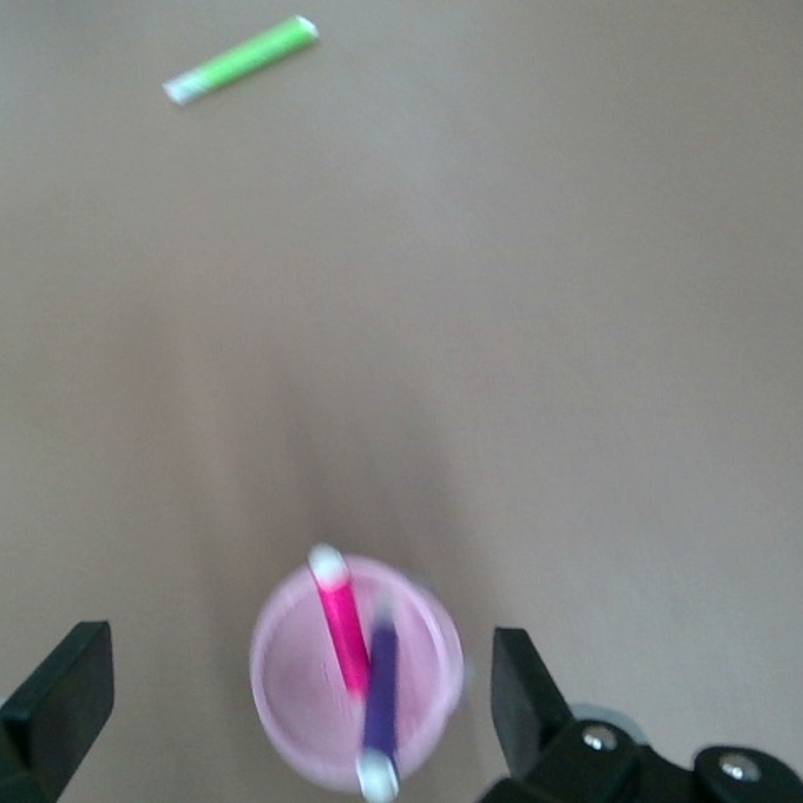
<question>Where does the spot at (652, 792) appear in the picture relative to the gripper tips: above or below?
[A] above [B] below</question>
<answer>B</answer>
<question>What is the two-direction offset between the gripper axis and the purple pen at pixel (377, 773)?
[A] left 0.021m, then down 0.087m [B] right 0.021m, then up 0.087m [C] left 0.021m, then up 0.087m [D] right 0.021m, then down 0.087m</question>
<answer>D</answer>
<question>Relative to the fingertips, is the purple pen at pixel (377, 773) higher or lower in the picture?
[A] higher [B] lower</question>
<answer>B</answer>
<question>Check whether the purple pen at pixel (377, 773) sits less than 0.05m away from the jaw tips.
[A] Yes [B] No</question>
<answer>B</answer>
